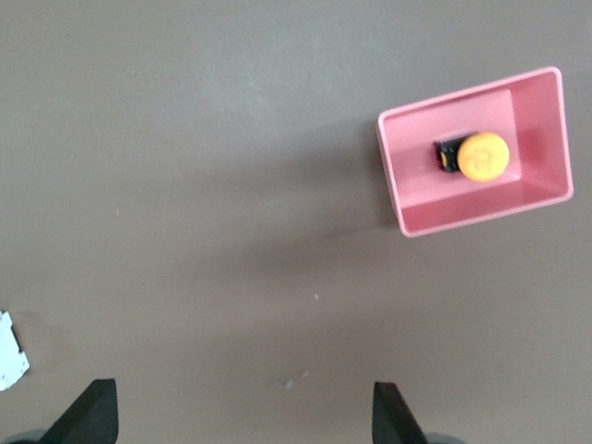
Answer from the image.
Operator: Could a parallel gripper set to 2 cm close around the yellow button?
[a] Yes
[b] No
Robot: b
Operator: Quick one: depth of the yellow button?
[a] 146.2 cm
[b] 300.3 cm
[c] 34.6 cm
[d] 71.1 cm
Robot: c
